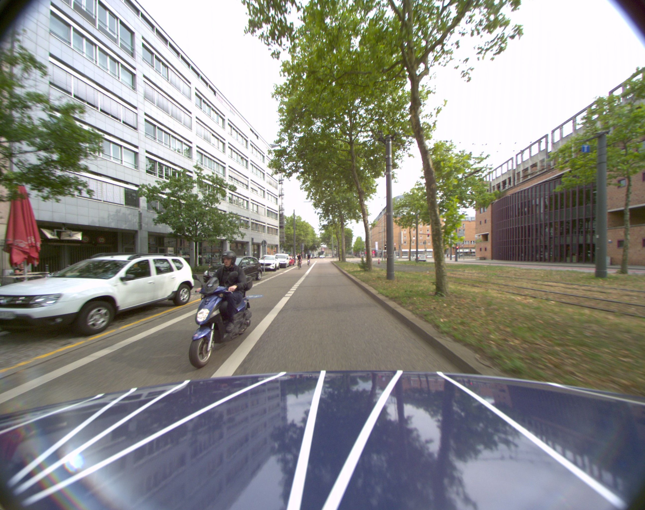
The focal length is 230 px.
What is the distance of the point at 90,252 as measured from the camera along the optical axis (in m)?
18.3

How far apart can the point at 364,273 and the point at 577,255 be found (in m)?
33.3

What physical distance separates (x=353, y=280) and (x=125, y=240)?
22434mm

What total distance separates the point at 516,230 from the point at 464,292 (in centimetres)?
4061

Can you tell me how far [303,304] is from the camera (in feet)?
25.0

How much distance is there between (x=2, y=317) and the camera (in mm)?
3873

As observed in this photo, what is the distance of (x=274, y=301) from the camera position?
27.6 feet

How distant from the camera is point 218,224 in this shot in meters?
19.0

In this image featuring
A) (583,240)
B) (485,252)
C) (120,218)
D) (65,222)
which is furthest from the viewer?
(485,252)

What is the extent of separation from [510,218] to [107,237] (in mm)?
55214

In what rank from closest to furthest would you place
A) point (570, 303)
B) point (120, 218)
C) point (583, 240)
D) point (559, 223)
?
1. point (570, 303)
2. point (120, 218)
3. point (583, 240)
4. point (559, 223)

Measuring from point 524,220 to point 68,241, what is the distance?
54769 mm

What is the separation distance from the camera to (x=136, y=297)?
18.4ft

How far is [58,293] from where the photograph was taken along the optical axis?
4.38 m

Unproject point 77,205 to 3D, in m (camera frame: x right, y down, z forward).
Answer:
(-16.46, -3.45, 15.10)

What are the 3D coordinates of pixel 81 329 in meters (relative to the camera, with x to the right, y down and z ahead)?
(-4.62, 1.37, 4.33)

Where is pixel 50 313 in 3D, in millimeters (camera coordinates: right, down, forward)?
(-4842, 981, 4013)

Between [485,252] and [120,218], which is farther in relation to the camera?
[485,252]

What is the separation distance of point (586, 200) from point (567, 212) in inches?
110

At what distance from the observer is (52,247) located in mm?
16081

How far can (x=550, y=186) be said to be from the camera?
32.2 metres

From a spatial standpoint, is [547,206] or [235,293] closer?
[235,293]

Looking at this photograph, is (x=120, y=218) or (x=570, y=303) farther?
(x=120, y=218)
